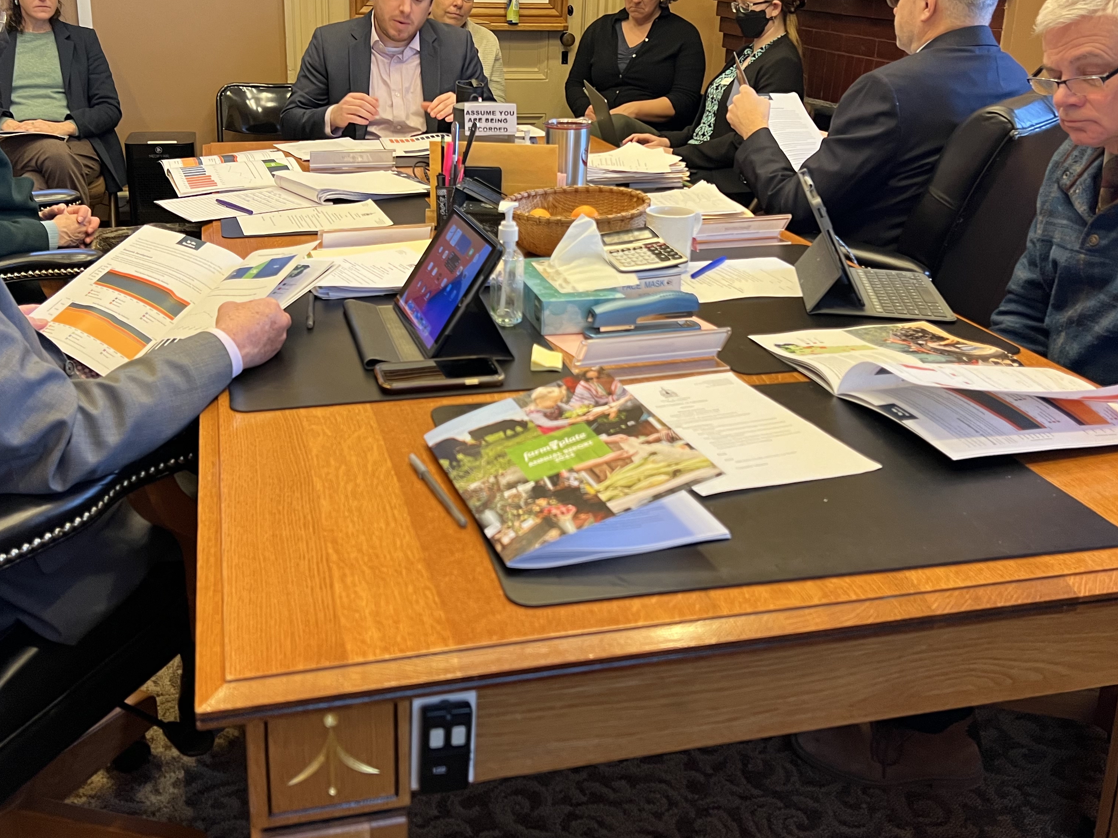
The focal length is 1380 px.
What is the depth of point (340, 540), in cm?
160.3
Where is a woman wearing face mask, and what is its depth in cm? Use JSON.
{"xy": [760, 72], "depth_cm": 429.7}
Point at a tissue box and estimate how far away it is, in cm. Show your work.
Location: (579, 301)
Edges: (526, 307), (681, 285)
Size in the image = √((681 − 526)² + (307 − 285)²) = 157 px
Real size ≈ 24.4 cm
Distance from the camera = focal length × real size / size in the image = 1380 × 24.4 / 157 = 214.5 cm
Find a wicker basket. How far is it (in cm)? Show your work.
Location: (565, 202)
Edges: (516, 222), (649, 201)
Size in the image = √((649 − 516)² + (222 − 201)²) = 135 px
Real size ≈ 24.3 cm
Distance from the camera = focal length × real size / size in the image = 1380 × 24.3 / 135 = 248.4 cm
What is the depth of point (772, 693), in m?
1.543
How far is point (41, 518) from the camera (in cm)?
172.0
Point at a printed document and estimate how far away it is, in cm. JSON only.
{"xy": [960, 389], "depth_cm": 189.8}
